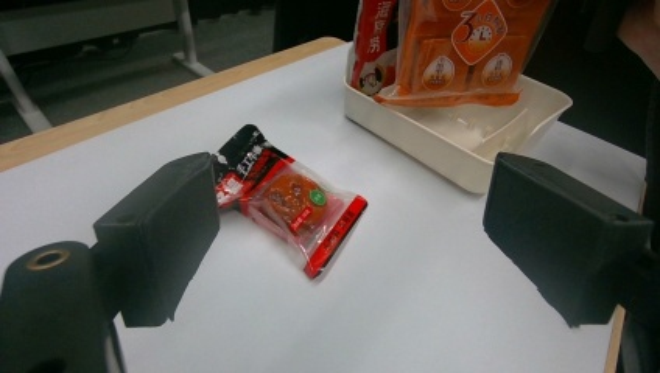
### is the spot at [466, 69] nearer to camera compared to the red packet @ [301, 205]
No

### Compare the depth of the spot at [50, 98] and the spot at [461, 59]. Which is farther?
The spot at [50, 98]

### I want the one farther from the camera, the spot at [200, 232] or the spot at [50, 168].
The spot at [50, 168]

### For this image, determine the depth of the tray @ [458, 146].
Around 343 mm

### How far from the tray @ [458, 146] is the red packet @ [301, 205]?
Around 171 mm

### Tell which is farther away: the spot at [70, 131] or the spot at [49, 167].
The spot at [70, 131]

### So how far is the spot at [461, 59] from the spot at [49, 167]?
Around 437 mm

